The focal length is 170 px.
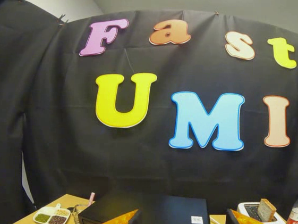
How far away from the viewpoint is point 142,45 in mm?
901

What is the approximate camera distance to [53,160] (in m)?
0.850

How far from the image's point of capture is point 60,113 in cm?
89.6

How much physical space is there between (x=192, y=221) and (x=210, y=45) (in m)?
0.920

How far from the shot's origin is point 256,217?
33.2 cm

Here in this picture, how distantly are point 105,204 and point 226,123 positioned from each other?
62.7 cm

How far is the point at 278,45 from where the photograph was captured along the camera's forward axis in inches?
29.65

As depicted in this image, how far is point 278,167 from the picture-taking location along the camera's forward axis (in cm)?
62.5

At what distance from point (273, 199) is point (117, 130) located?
90.8cm

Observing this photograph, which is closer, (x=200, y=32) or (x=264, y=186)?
(x=264, y=186)

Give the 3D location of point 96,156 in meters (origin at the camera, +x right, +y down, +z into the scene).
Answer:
(-0.274, 0.237, 0.808)

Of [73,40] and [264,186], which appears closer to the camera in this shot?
[264,186]

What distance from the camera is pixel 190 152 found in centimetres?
72.9

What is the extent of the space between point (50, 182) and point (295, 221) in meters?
1.255

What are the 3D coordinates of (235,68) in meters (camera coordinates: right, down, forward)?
(0.420, -0.273, 0.778)

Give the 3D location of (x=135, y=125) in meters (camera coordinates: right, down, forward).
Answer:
(-0.066, 0.069, 0.804)

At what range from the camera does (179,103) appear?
0.786 metres

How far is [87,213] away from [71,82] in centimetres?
81.5

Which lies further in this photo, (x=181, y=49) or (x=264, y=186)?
(x=181, y=49)

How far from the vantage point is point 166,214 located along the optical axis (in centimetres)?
36.0

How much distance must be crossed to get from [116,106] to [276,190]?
3.151 ft
